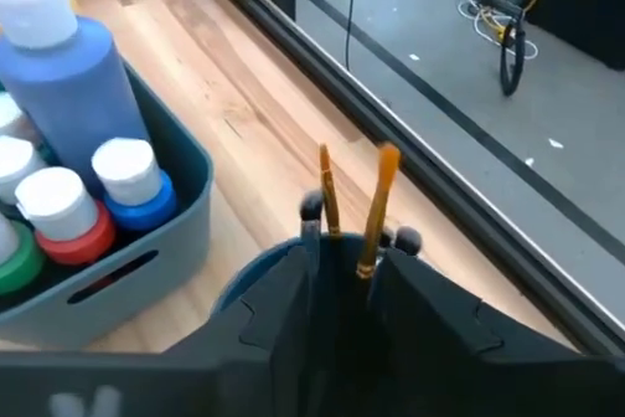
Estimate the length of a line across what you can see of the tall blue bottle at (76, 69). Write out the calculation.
Physical size ≈ 4.8 cm
Opposite edges: (25, 108), (114, 42)
Size in pixels = √((114 - 25)² + (108 - 42)²) = 111 px
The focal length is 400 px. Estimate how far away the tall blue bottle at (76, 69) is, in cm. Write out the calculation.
Distance = focal length × physical size / size in pixels = 400 × 4.8 / 111 = 17.3 cm
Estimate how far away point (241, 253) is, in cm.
27.7
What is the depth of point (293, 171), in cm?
32.1
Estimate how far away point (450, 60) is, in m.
1.87
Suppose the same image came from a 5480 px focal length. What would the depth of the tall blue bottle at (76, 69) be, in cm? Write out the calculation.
Distance = focal length × physical size / size in pixels = 5480 × 4.8 / 111 = 237.0 cm
